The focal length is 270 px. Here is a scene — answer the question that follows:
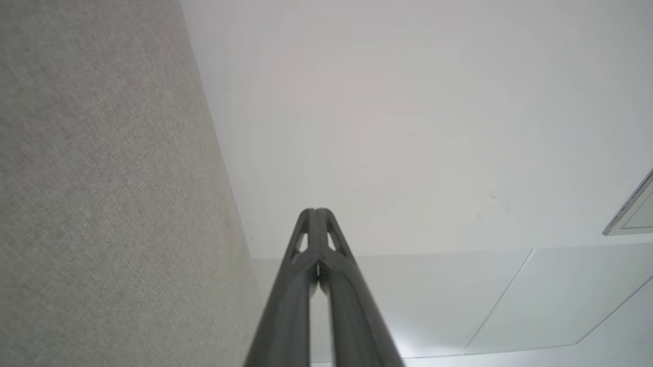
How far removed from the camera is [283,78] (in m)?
0.461

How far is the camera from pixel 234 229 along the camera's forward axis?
452 mm

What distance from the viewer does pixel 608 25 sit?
405mm

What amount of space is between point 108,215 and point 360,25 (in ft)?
1.379

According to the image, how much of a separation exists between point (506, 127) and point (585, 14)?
0.209 metres

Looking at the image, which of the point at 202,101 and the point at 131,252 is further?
the point at 202,101

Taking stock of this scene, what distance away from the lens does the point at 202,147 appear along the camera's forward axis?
331 mm

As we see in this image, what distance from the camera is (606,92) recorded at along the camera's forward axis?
18.69 inches

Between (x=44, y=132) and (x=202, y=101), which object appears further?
(x=202, y=101)

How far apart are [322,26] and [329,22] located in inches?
0.49

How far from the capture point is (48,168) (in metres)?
0.134

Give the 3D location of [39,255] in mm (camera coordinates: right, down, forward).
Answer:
(-151, 38, 129)

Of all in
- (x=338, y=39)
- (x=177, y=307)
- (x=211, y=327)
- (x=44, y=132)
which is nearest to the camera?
(x=44, y=132)

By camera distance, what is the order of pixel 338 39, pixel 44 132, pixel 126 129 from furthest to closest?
1. pixel 338 39
2. pixel 126 129
3. pixel 44 132

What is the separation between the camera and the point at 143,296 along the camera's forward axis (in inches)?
8.25

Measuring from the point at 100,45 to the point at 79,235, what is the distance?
0.422 ft

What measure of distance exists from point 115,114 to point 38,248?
0.101 m

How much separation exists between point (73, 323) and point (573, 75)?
715 millimetres

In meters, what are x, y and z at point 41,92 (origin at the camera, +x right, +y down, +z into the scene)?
(-0.153, -0.049, 0.129)

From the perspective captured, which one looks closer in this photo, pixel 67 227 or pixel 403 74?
pixel 67 227

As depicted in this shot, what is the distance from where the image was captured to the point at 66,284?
0.144 m

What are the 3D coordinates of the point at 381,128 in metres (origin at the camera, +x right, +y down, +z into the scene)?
(0.105, -0.108, 0.521)

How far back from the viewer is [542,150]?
1.790ft
